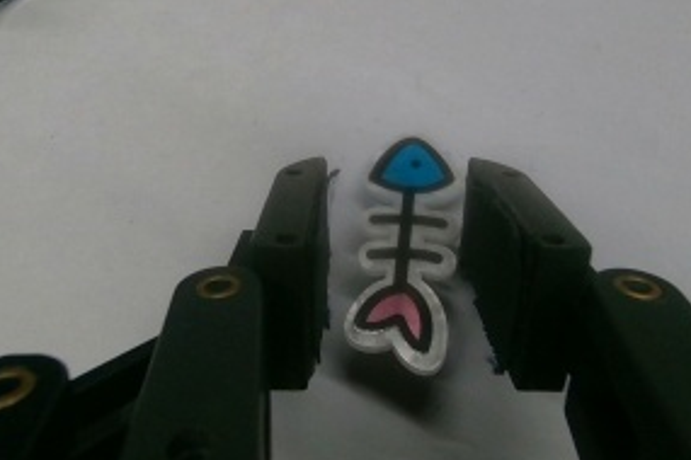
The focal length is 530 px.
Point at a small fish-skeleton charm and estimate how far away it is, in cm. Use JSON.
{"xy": [396, 313], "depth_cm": 8.4}
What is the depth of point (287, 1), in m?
0.15
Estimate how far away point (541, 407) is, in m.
0.10
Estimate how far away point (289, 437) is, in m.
0.09
